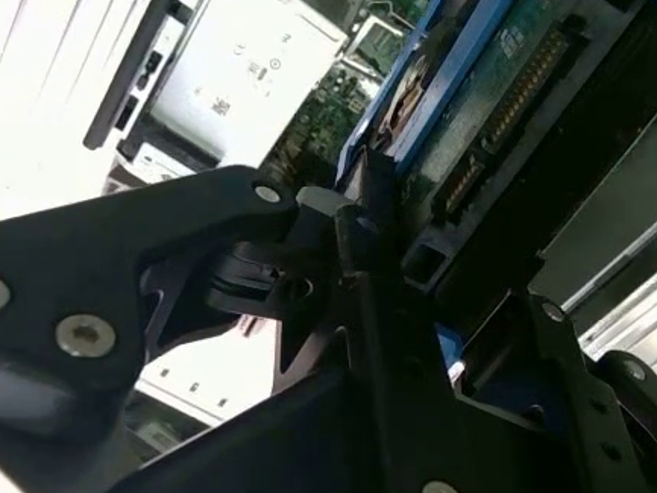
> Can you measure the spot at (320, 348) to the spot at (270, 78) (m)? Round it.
0.30m
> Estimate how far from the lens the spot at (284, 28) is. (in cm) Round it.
36cm
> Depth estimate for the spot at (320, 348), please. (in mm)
101mm
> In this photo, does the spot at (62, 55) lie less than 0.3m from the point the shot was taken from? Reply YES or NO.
NO
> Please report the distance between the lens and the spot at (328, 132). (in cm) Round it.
54cm
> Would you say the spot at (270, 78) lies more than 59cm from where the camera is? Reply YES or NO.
NO
